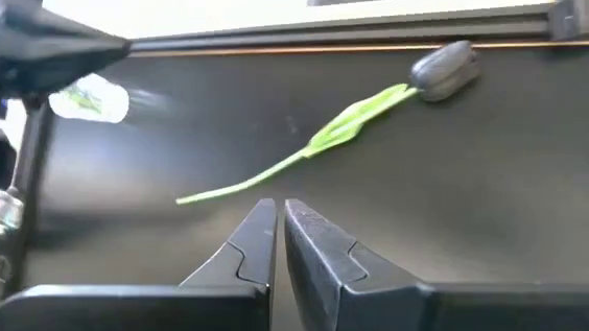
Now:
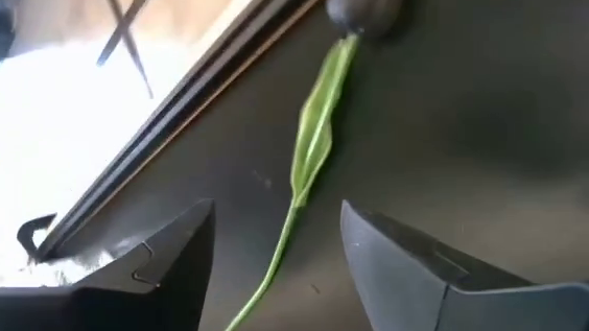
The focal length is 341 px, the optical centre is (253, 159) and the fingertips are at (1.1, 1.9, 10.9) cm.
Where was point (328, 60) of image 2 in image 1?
[387, 89]
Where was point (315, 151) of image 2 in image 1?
[341, 134]
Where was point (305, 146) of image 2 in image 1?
[336, 126]
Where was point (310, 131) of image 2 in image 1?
[346, 120]
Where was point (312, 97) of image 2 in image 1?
[362, 103]
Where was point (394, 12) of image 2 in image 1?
[446, 94]
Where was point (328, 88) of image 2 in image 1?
[375, 106]
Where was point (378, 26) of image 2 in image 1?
[432, 95]
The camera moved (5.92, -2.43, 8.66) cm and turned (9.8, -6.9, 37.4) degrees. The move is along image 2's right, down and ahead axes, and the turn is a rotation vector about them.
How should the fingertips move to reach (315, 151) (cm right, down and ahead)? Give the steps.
Match in image 1: (341, 134)
Lens distortion: small
Corrected for the turn = (341, 134) rotated by (-9.8, 6.9, -37.4) degrees = (366, 126)
Disparity in x = 366 - 315 = 51 px
Pixels from centre = 366 - 253 = 113 px
Depth = (focal length * move right - pixels from centre * move ahead) / disparity = (341 * 5.92 - 113 * 8.66) / 51 = (2018.72 - 978.58) / 51 = 1040.14 / 51 = 20.4 cm
Right of the camera = (x - centre x) * depth / focal length = (315 - 253) * 20.4 / 341 = 3.7 cm
Down from the camera = (y - centre y) * depth / focal length = (151 - 159) * 20.4 / 341 = -0.5 cm
Offset = (right, down, depth) - fingertips = (3.7, -0.5, 20.4) - (1.1, 1.9, 10.9) = (2.6, -2.4, 9.5) cm
Between the fingers? no
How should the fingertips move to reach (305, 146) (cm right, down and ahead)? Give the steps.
Match in image 1: (336, 126)
Lens distortion: small
Corrected for the turn = (336, 126) rotated by (-9.8, 6.9, -37.4) degrees = (357, 123)
Disparity in x = 357 - 305 = 52 px
Pixels from centre = 357 - 253 = 104 px
Depth = (focal length * move right - pixels from centre * move ahead) / disparity = (341 * 5.92 - 104 * 8.66) / 52 = (2018.72 - 900.64) / 52 = 1118.08 / 52 = 21.5 cm
Right of the camera = (x - centre x) * depth / focal length = (305 - 253) * 21.5 / 341 = 3.3 cm
Down from the camera = (y - centre y) * depth / focal length = (146 - 159) * 21.5 / 341 = -0.8 cm
Offset = (right, down, depth) - fingertips = (3.3, -0.8, 21.5) - (1.1, 1.9, 10.9) = (2.2, -2.7, 10.6) cm
Between the fingers? no
